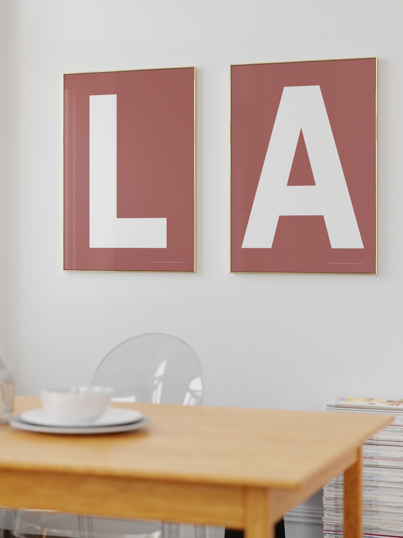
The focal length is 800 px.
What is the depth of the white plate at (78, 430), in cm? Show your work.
Endpoints: (9, 425), (146, 425)
True size: about 30.7 cm
Size in the image = 146 - 9 = 137 px
Distance from the camera = focal length * true size / size in the image = 800 * 30.7 / 137 = 179.3 cm
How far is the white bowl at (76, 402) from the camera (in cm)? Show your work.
Endpoints: (42, 408), (111, 402)
True size: about 15.8 cm
Size in the image = sqrt((111 - 42)^2 + (408 - 402)^2) = 69 px
Distance from the camera = focal length * true size / size in the image = 800 * 15.8 / 69 = 183.2 cm
